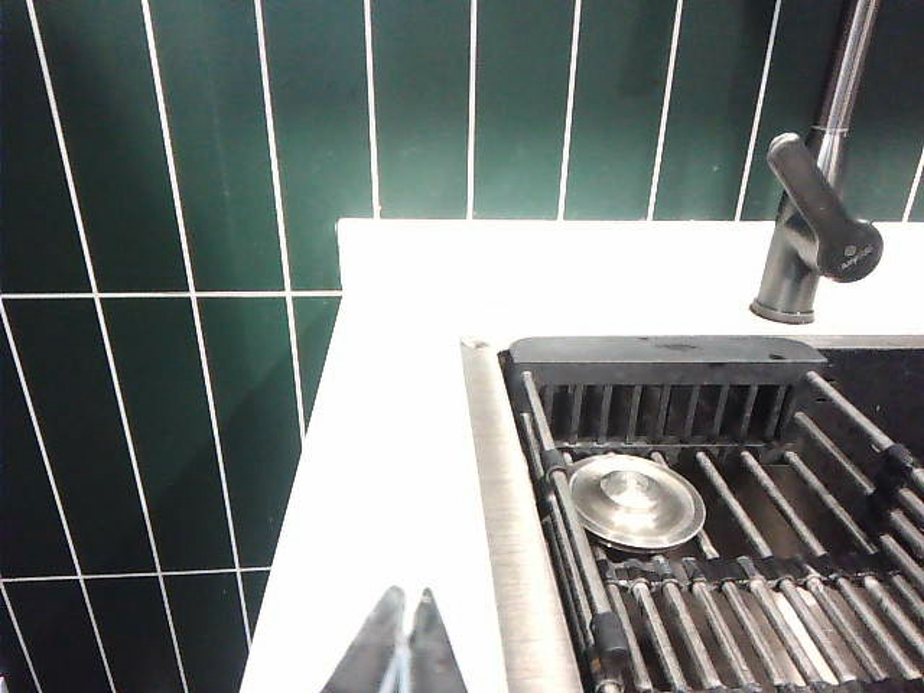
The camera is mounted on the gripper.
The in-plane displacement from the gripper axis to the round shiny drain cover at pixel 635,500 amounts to 10 cm right and 19 cm down.
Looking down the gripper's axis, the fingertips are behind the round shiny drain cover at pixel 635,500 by 23 cm.
